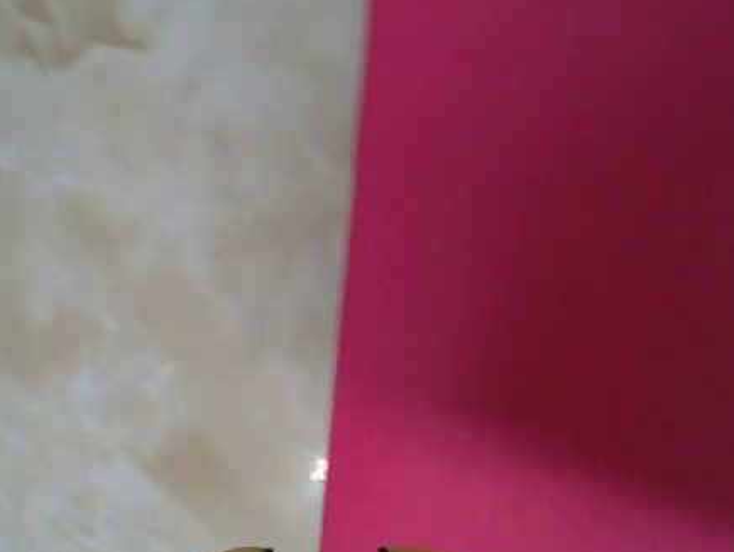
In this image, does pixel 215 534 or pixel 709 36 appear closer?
pixel 709 36

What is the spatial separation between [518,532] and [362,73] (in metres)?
0.09

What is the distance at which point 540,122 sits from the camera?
115 mm

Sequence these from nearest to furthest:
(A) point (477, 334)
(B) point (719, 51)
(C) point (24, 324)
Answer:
(B) point (719, 51), (A) point (477, 334), (C) point (24, 324)

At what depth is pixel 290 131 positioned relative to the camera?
0.449 feet

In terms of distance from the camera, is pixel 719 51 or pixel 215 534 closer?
pixel 719 51

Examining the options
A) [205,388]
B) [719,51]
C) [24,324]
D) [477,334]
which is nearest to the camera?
[719,51]

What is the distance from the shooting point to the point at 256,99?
0.14m

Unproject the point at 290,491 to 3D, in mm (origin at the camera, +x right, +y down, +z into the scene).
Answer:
(-18, 49, 149)

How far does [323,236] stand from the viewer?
0.14m

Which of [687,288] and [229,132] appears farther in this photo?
[229,132]

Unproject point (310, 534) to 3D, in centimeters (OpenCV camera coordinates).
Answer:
(-1.3, 5.9, 14.7)

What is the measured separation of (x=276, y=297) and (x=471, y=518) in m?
0.06

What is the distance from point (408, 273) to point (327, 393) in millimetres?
32

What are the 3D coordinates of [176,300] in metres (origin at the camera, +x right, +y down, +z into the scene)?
(-0.045, 0.006, 0.156)

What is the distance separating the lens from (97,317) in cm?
16.9

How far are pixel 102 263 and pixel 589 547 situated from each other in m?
0.13

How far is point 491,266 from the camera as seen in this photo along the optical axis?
12.2cm

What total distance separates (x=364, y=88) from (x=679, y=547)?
0.10 meters

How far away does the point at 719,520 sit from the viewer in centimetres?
11.0

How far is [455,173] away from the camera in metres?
0.12

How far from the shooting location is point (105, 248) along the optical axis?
0.16 metres

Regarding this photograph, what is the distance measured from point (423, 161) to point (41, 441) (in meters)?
0.14
